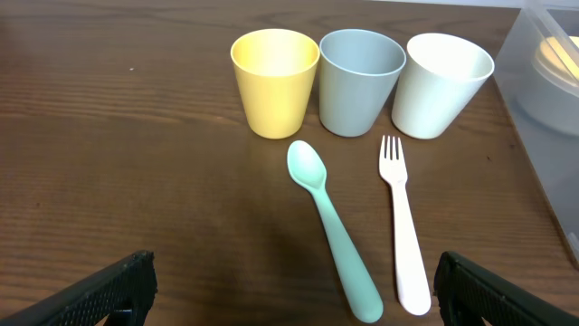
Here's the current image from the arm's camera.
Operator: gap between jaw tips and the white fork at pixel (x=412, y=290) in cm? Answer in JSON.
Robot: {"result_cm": 14.6}
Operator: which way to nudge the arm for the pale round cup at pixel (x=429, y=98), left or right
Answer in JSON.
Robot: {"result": "right"}
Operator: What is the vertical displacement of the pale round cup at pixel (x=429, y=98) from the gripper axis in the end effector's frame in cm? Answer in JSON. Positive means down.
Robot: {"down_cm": -0.9}
